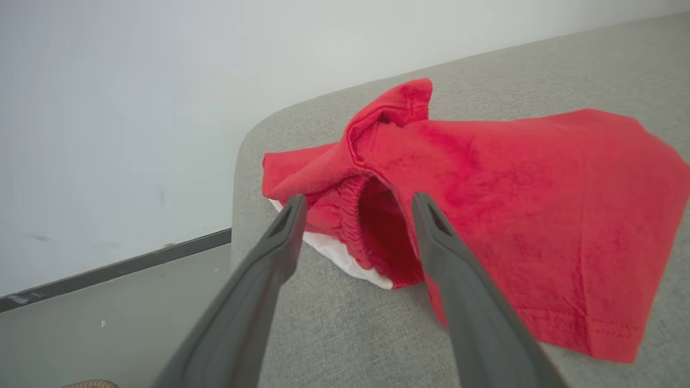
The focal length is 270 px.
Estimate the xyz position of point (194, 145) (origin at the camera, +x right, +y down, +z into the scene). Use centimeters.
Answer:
(-26.4, -8.1, 46.5)

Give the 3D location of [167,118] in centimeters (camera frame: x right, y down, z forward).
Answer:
(-28.2, -11.7, 41.7)

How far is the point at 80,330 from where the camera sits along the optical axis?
0.558m

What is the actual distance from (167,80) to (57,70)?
136mm

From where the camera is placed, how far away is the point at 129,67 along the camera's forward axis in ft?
1.151

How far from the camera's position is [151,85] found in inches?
14.78

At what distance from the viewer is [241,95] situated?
41.3 centimetres

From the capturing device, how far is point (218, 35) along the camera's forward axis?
346 mm

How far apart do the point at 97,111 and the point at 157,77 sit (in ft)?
0.377

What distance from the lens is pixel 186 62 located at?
14.30 inches

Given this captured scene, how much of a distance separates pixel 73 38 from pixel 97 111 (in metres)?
0.107

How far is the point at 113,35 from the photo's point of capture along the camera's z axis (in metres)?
0.320

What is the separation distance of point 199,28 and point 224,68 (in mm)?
56

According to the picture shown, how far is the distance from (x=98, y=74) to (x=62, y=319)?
601 millimetres

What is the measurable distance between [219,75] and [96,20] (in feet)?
0.485

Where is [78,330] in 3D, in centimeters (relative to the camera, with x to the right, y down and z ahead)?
(-59.0, 30.9, 55.7)

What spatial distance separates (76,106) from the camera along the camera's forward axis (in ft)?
1.224

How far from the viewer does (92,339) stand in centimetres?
53.9
